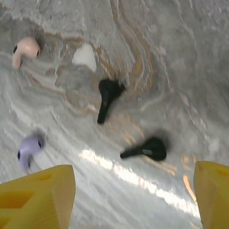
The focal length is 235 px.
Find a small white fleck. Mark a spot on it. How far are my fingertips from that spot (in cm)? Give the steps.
Where the fingertips would meet: at (134, 174), depth ≈ 9.3 cm
Small white fleck: at (84, 55), depth ≈ 17.0 cm
Ahead = object depth − fingertip depth = 17.0 − 9.3 = 7.7 cm
Right of the fingertips ≈ -3.5 cm
Down from the fingertips ≈ -5.7 cm
Total distance = √(ahead² + right² + down²) = √(7.7² + (-3.5)² + (-5.7)²) = 10.2 cm
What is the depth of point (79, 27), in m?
0.171
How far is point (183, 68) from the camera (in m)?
0.143
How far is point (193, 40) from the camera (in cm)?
14.0
